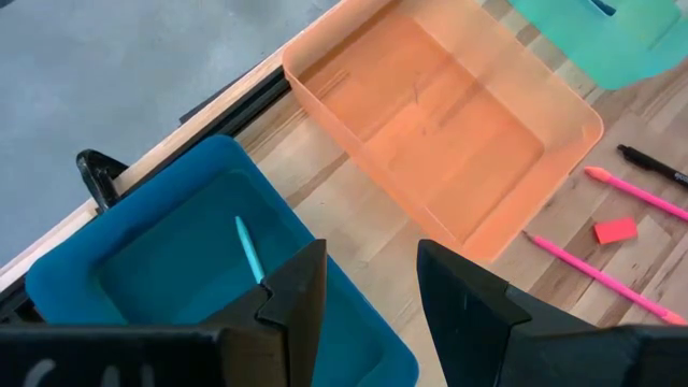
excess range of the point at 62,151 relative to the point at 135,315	86.8 cm.
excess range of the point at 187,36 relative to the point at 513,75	92.7 cm.
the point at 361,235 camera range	34.7 cm.
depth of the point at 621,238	36.4 cm.
